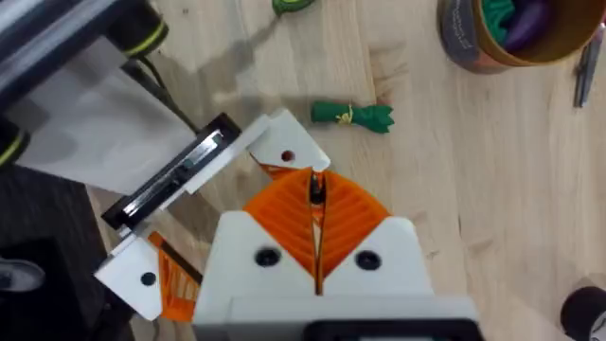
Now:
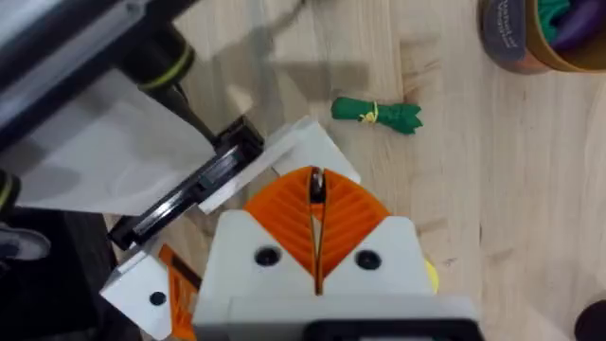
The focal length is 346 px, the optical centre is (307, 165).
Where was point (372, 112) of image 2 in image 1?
[347, 113]
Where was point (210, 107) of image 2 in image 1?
[197, 115]
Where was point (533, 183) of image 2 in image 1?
[505, 174]
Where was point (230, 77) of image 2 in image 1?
[215, 87]
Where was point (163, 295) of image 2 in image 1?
[153, 275]
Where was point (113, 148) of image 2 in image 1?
[104, 118]
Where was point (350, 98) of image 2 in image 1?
[327, 101]
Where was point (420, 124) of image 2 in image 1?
[393, 122]
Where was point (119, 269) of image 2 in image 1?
[112, 252]
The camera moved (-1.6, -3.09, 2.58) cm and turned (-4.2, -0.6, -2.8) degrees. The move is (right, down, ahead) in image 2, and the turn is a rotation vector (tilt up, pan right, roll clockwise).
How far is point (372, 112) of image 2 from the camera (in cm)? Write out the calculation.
Match in image 1: (347, 113)
Lens distortion: small
Corrected for the turn = (347, 113) rotated by (4.2, 0.6, 2.8) degrees = (354, 89)
Parallax in y = 89 - 112 = -23 px
Pixels from centre = 89 - 165 = -76 px
Depth = (focal length * move down - pixels from centre * move ahead) / parallax = (346 * (-3.09) - (-76) * 2.58) / (-23) = (-1069.14 - (-196.08)) / (-23) = -873.06 / (-23) = 38.0 cm
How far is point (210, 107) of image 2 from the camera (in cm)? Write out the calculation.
Match in image 1: (197, 115)
Lens distortion: small
Corrected for the turn = (197, 115) rotated by (4.2, 0.6, 2.8) degrees = (203, 84)
Parallax in y = 84 - 107 = -23 px
Pixels from centre = 84 - 165 = -81 px
Depth = (focal length * move down - pixels from centre * move ahead) / parallax = (346 * (-3.09) - (-81) * 2.58) / (-23) = (-1069.14 - (-208.98)) / (-23) = -860.16 / (-23) = 37.4 cm
